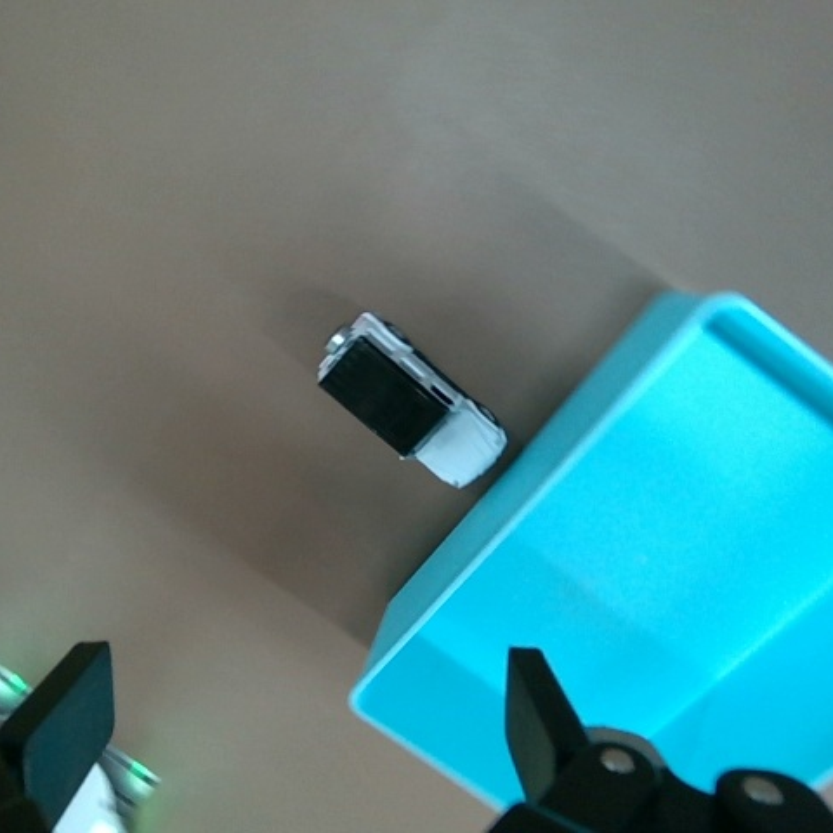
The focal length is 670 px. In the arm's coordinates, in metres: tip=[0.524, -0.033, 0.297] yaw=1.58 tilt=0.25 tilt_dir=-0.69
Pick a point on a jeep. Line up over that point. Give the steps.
Jeep: pixel (413, 401)
Where the gripper would land: (404, 395)
Offset right in the image ~ 0.006 m
Offset up in the image ~ -0.004 m
Image right, in the arm's axes = (cos(yaw), sin(yaw)) = (cos(1.58), sin(1.58)) = (-0.009, 1.000)
Image up, in the arm's axes = (-sin(yaw), cos(yaw)) = (-1.000, -0.009)
Move = offset right * image right + offset up * image up = 0.006 * (-0.009, 1.000) + (-0.004) * (-1.000, -0.009) = (0.004, 0.006) m
Target = tip + move = (0.524, -0.033) + (0.004, 0.006) = (0.528, -0.027) m
Length of the move = sqrt(0.004**2 + 0.006**2) = 0.007 m
Lined up before the move (within 0.02 m)? 0.007 < 0.02, so yes
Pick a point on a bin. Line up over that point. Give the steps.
Bin: pixel (701, 557)
Where the gripper would land: (404, 395)
Offset right in the image ~ 0.201 m
Offset up in the image ~ -0.125 m
Image right, in the arm's axes = (cos(yaw), sin(yaw)) = (cos(1.58), sin(1.58)) = (-0.009, 1.000)
Image up, in the arm's axes = (-sin(yaw), cos(yaw)) = (-1.000, -0.009)
Move = offset right * image right + offset up * image up = 0.201 * (-0.009, 1.000) + (-0.125) * (-1.000, -0.009) = (0.123, 0.202) m
Target = tip + move = (0.524, -0.033) + (0.123, 0.202) = (0.647, 0.169) m
Length of the move = sqrt(0.123**2 + 0.202**2) = 0.237 m
Lined up before the move (within 0.02 m)? 0.237 >= 0.02, so no
